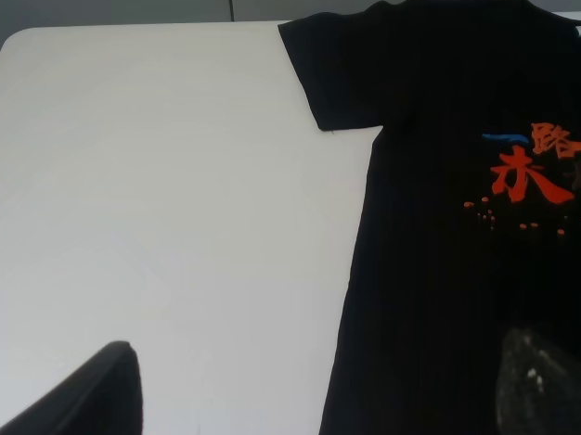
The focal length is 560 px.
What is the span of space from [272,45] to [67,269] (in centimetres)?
34.1

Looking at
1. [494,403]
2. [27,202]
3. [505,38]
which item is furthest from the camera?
[505,38]

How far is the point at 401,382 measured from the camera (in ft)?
1.309

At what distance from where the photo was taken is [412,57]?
615 millimetres

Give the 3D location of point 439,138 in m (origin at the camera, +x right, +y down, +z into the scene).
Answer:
(0.144, -0.076, 0.547)

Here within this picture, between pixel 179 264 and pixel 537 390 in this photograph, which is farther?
pixel 179 264

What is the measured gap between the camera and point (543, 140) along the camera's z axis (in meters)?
0.539

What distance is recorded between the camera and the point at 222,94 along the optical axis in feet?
1.929

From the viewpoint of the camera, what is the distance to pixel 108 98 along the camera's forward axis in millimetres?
576

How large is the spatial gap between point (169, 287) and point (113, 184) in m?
0.124

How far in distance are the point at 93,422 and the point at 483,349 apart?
14.49 inches

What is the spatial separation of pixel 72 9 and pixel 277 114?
0.309 m

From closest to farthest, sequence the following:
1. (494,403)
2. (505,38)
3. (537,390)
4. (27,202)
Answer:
1. (537,390)
2. (494,403)
3. (27,202)
4. (505,38)

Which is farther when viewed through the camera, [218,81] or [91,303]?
[218,81]

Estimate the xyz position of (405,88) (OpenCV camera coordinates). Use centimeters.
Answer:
(11.9, -13.4, 58.7)

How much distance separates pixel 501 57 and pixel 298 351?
1.338 ft

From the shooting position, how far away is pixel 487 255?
1.526 feet

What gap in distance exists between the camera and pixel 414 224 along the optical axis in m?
0.485

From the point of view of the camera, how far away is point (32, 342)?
0.413 m

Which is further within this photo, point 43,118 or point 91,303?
point 43,118

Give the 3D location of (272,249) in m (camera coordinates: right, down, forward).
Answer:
(-0.015, 0.027, 0.471)

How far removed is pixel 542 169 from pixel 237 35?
1.180 ft

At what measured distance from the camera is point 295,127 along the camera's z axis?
1.843 ft
